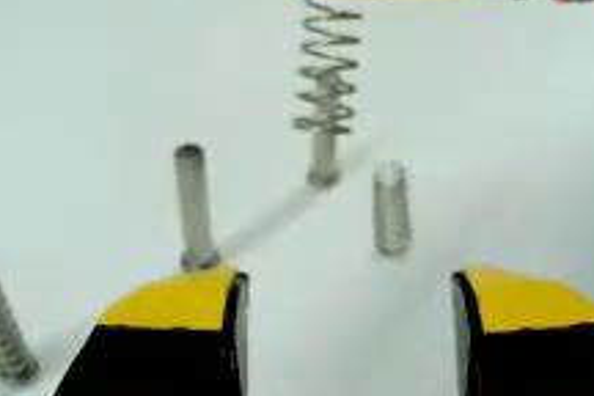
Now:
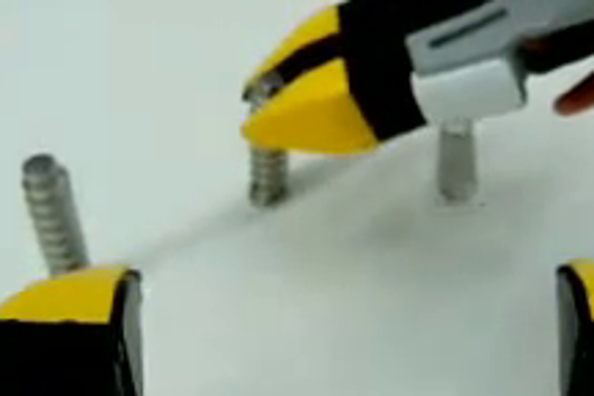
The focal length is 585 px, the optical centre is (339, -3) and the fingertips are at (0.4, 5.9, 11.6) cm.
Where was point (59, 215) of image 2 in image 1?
out of view
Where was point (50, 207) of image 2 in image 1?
out of view
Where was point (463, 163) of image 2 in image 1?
[398, 218]
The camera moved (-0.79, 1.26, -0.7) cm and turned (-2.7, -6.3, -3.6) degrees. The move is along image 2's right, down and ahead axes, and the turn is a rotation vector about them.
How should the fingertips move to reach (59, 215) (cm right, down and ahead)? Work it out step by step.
In image 1: out of view, so can't triangulate
Estimated depth ≈ 15.5 cm
Right of the camera ≈ -8.6 cm
Down from the camera ≈ 6.7 cm
From the fingertips = (right, down, depth) − fingertips = (-8.6, 6.7, 15.5) − (0.4, 5.9, 11.6) = (-9.0, 0.8, 3.9) cm
Between the fingers? no
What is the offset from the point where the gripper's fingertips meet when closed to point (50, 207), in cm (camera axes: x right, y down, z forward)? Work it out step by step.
In image 1: out of view, so can't triangulate
Estimated depth ≈ 15.3 cm
Right of the camera ≈ -8.7 cm
Down from the camera ≈ 6.3 cm
From the fingertips = (right, down, depth) − fingertips = (-8.7, 6.3, 15.3) − (0.4, 5.9, 11.6) = (-9.1, 0.4, 3.7) cm
Between the fingers? no
